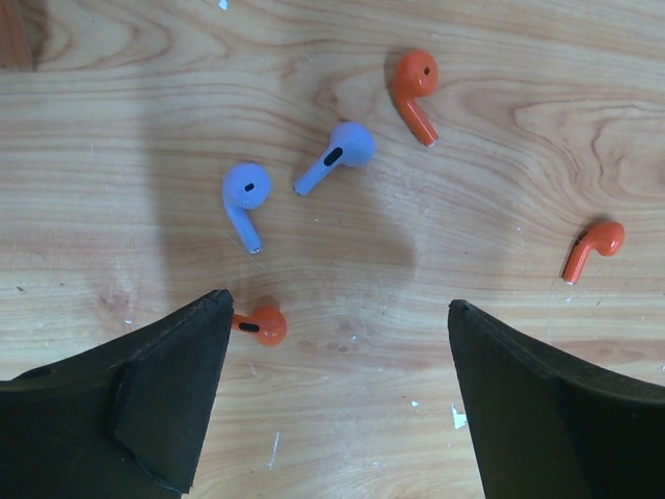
Q: What's the z-distance of the wooden table @ <436, 447> from the camera? Answer in a sentence.
A: In camera coordinates, the wooden table @ <436, 447> has a depth of 21.1 cm.
Q: Give an estimate of the distance between point <363, 152> and the wooden table @ <436, 447>. Answer in a sentence.
A: From point <363, 152> to the wooden table @ <436, 447> it is 15.9 cm.
Q: how far away is point <363, 152> from the camera in this shot
Answer in a sentence.
A: Point <363, 152> appears at a camera distance of 14.1 cm.
Q: Estimate how far point <167, 241> lies from point <407, 141> in the physical scene. Answer in a sentence.
A: The straight-line distance between point <407, 141> and point <167, 241> is 9.7 cm.
Q: What's the camera's distance to point <407, 141>? Answer in a sentence.
A: The distance from the camera to point <407, 141> is 15.4 cm.
